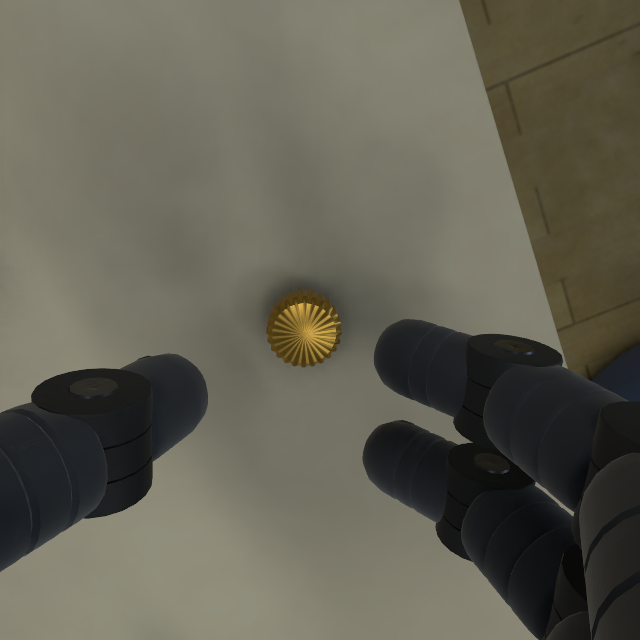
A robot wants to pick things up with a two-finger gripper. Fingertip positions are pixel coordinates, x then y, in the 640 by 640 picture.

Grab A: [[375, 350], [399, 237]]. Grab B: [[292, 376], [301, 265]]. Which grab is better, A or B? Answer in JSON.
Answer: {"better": "B", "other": "misses"}

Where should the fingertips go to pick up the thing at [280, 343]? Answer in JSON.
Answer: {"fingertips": [[241, 327], [365, 320]]}

